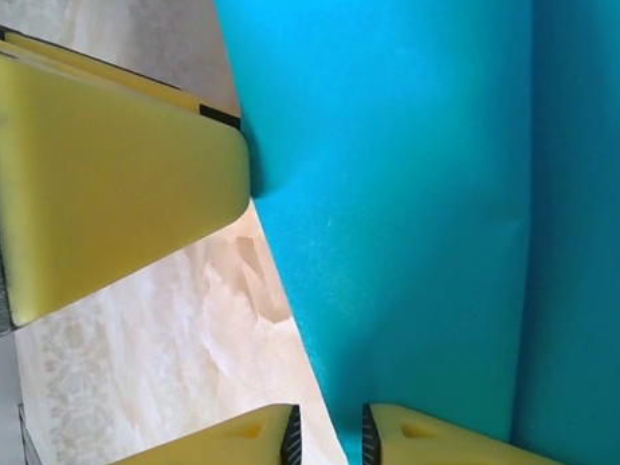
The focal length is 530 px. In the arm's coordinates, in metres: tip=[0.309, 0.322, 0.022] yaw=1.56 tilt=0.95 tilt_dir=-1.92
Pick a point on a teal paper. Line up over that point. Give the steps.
Teal paper: pixel (376, 20)
Spot straight below the gripper: (347, 424)
Offset right in the image ~ 0.008 m
Offset up in the image ~ 0.068 m
Image right, in the arm's axes = (cos(yaw), sin(yaw)) = (cos(1.56), sin(1.56)) = (0.011, 1.000)
Image up, in the arm's axes = (-sin(yaw), cos(yaw)) = (-1.000, 0.011)
Move = offset right * image right + offset up * image up = 0.008 * (0.011, 1.000) + 0.068 * (-1.000, 0.011) = (-0.068, 0.009) m
Target = tip + move = (0.309, 0.322) + (-0.068, 0.009) = (0.241, 0.331) m
Distance to move = sqrt((-0.068)**2 + 0.009**2) = 0.069 m
Already lined up (within 0.02 m)? 0.069 >= 0.02, so no
